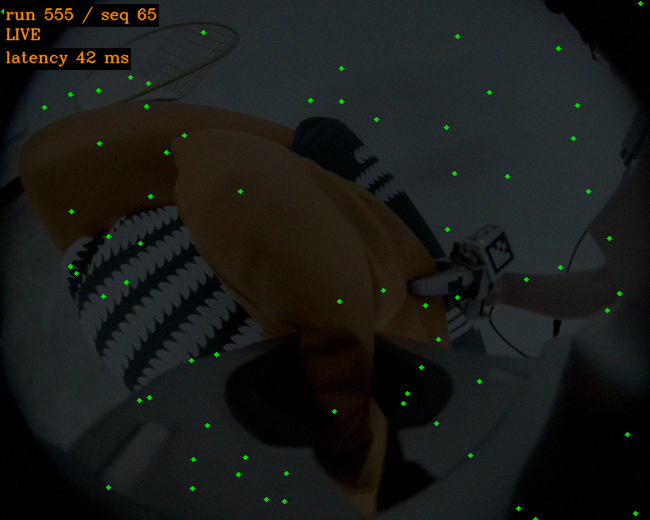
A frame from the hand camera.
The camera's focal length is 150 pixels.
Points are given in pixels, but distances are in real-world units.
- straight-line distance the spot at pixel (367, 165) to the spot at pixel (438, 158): 222 millimetres
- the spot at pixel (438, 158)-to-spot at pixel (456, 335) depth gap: 149 millimetres
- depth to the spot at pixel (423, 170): 383 millimetres
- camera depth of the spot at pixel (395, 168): 411 millimetres
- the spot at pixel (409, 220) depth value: 426 millimetres
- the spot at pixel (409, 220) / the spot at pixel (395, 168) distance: 172 millimetres
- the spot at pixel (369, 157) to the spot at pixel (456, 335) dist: 758 millimetres
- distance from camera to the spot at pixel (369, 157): 386 millimetres
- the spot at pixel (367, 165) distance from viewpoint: 389 millimetres
